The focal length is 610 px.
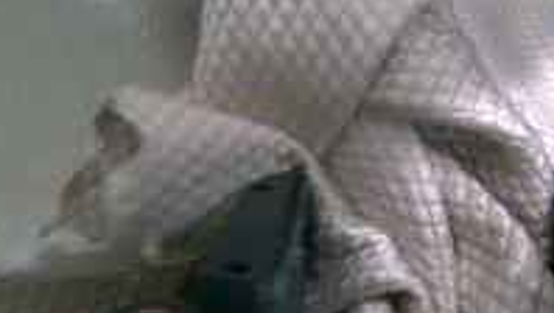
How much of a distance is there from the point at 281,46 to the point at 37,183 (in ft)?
0.193

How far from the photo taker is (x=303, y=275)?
9.0 cm

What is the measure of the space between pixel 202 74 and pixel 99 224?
0.104 ft

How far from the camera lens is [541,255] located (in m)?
0.089

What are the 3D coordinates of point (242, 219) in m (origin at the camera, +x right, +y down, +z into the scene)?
(-0.005, 0.009, 0.087)

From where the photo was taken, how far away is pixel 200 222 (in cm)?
10.0

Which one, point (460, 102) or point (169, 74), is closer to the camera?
point (460, 102)

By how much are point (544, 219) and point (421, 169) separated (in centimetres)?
2.2

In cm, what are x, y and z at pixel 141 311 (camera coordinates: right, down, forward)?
(-1.5, 1.8, 7.3)

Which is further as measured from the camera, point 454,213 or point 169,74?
point 169,74

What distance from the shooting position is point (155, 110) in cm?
10.3

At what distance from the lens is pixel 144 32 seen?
6.17 inches

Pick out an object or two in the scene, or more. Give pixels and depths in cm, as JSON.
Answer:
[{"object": "bunched quilted cloth", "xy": [398, 152], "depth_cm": 9.7}]

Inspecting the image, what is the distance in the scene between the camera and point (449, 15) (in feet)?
0.335

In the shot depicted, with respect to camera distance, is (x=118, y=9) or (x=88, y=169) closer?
(x=88, y=169)

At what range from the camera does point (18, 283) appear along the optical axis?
0.317 feet

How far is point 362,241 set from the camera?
9.5cm

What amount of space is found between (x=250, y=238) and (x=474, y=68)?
47 millimetres
